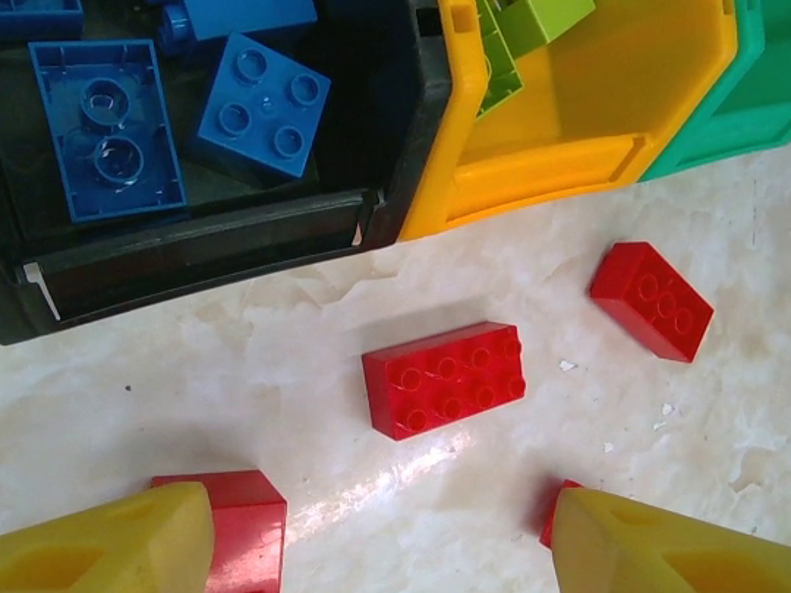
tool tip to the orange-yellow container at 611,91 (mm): 210
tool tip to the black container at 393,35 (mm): 118
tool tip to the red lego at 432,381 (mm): 131
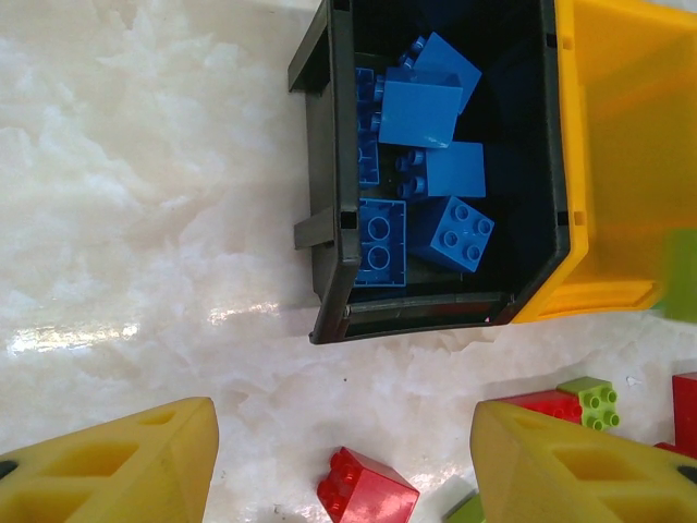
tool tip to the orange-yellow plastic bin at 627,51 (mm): 300
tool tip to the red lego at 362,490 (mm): 149
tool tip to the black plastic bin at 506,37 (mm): 228
